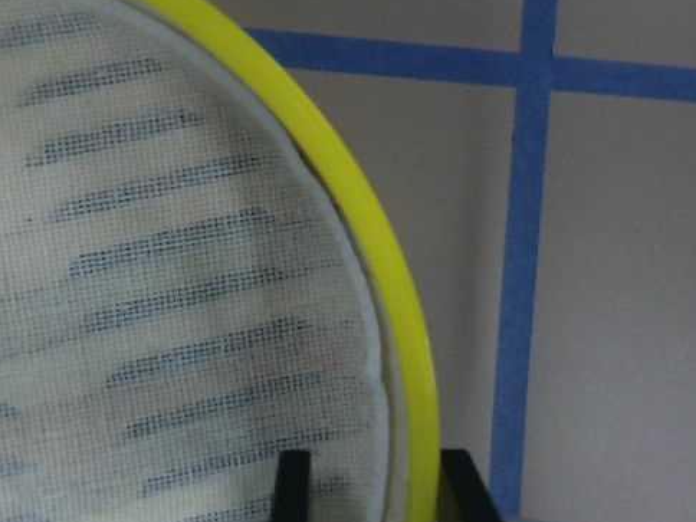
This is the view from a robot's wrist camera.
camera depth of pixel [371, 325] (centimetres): 16.5
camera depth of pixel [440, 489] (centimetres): 15.1
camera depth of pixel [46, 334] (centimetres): 16.2
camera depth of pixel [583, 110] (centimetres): 19.0
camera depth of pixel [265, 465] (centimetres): 17.0
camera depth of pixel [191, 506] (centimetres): 16.9
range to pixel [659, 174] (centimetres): 19.4
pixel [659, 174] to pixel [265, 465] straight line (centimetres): 13.7
